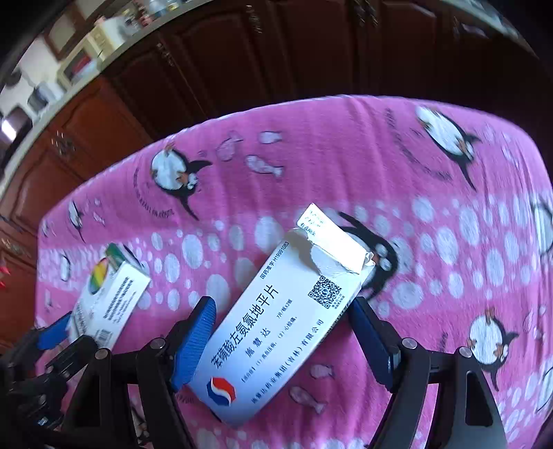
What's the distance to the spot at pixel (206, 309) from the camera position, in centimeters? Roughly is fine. 10
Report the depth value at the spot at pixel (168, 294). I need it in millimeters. 140
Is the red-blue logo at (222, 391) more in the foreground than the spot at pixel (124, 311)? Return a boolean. true
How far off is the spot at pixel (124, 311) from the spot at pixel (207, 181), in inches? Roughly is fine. 5
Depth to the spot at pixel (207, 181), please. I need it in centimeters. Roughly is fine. 12
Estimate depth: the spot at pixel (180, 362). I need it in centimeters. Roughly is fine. 7
